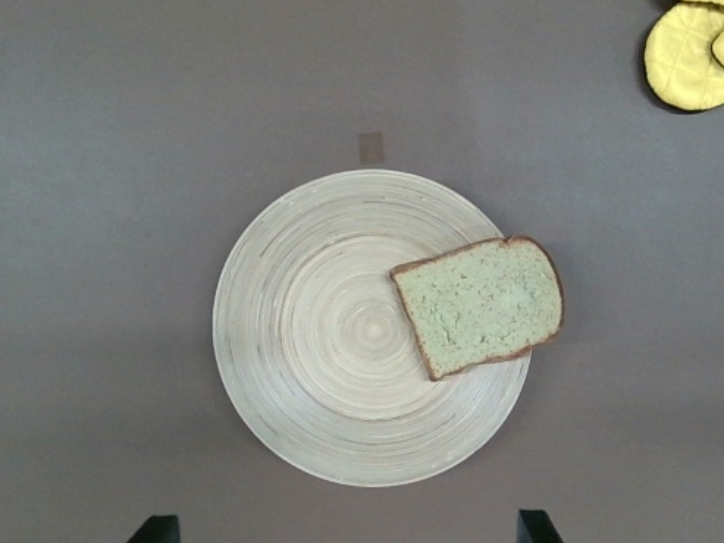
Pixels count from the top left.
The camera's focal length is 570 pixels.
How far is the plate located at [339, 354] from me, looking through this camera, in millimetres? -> 563
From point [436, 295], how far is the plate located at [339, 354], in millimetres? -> 115
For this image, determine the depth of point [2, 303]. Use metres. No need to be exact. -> 0.59
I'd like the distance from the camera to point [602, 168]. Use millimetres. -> 547
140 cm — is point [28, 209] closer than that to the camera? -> yes
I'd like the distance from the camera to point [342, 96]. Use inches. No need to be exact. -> 22
